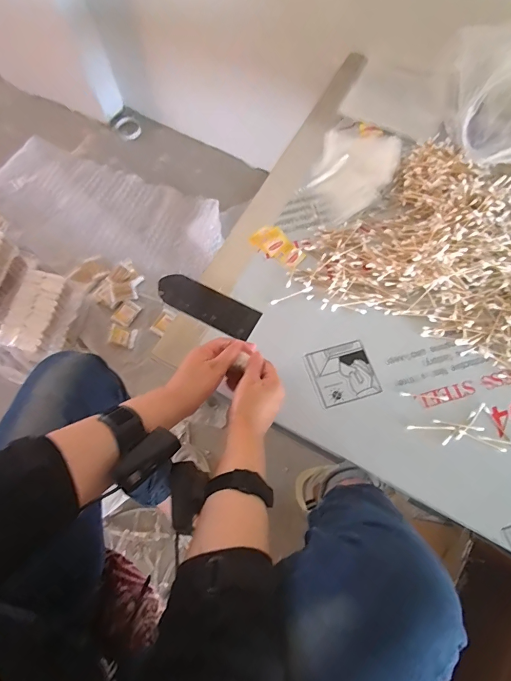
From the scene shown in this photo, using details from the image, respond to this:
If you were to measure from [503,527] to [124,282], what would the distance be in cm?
100.9

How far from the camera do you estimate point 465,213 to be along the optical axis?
0.63 m

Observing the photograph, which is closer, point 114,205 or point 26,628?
point 26,628

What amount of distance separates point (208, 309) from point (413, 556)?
1.464 ft

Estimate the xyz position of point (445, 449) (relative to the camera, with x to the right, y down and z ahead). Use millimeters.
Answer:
(276, 159, 569)

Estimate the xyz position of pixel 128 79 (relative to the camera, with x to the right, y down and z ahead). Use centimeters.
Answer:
(-40.8, -83.9, 125.7)

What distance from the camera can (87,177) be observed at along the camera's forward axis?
125.7cm

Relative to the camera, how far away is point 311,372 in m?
0.61

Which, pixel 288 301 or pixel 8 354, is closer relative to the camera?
pixel 288 301

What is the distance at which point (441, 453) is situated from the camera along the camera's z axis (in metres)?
0.57

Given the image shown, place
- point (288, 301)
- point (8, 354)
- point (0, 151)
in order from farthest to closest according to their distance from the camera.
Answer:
1. point (0, 151)
2. point (8, 354)
3. point (288, 301)

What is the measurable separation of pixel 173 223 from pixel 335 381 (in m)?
0.83

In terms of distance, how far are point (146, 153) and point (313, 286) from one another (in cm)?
94.8

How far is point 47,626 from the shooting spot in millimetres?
398

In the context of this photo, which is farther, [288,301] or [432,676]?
[288,301]

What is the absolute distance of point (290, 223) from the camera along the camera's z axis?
696mm

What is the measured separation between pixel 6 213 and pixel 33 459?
3.521ft

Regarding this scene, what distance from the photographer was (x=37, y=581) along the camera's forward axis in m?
0.41

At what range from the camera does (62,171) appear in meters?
1.26

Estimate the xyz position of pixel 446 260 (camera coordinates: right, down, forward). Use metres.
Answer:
(0.299, -0.126, 0.613)

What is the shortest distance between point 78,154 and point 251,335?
1.09m

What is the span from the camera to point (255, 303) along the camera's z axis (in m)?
0.65

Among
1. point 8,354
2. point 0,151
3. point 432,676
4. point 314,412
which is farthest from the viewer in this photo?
point 0,151
